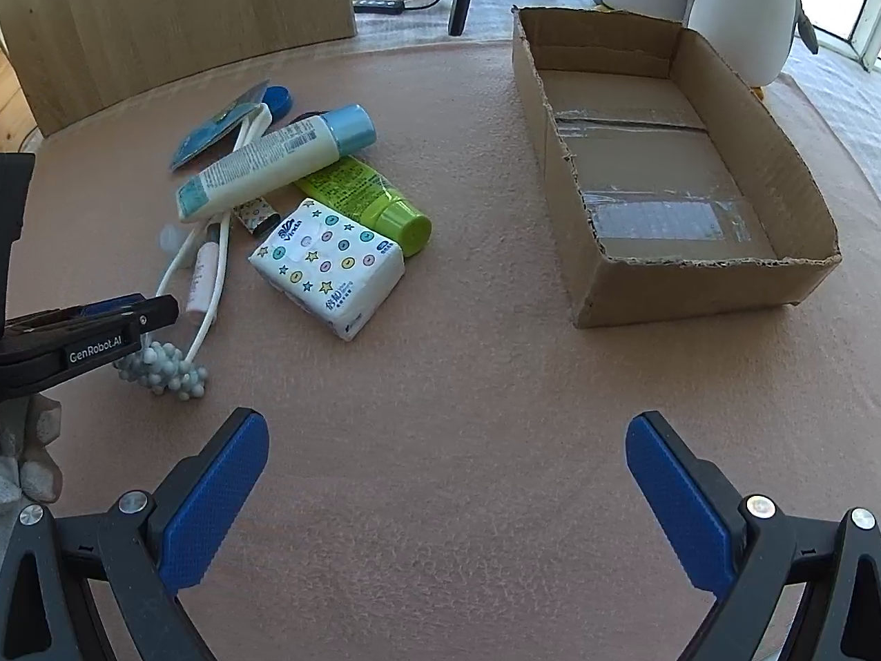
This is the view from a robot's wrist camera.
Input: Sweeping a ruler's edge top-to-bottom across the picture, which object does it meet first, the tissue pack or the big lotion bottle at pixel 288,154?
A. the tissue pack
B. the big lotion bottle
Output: B
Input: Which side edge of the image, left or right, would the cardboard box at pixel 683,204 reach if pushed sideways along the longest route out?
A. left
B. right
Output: A
